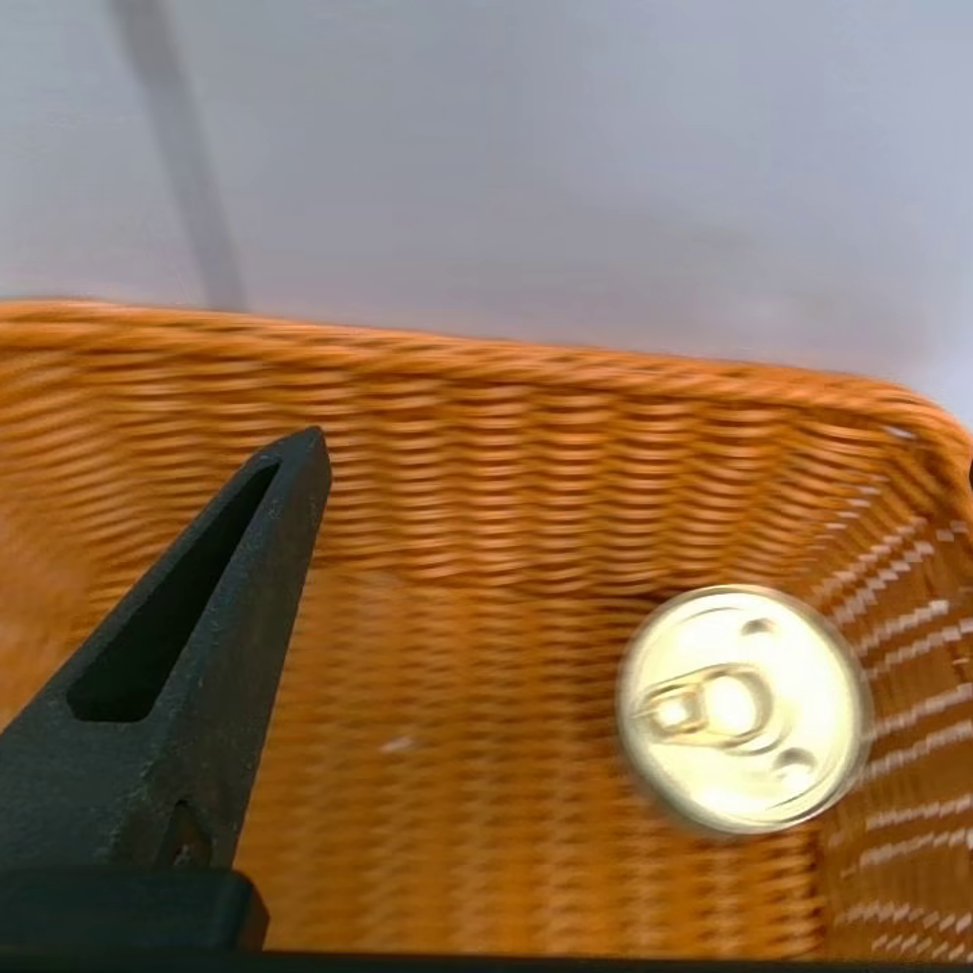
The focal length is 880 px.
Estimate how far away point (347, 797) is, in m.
0.251
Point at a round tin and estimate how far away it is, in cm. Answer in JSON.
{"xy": [742, 680], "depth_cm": 24.0}
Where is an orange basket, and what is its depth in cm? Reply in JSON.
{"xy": [573, 481], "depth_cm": 26.5}
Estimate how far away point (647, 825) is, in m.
0.257
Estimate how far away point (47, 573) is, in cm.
25.1
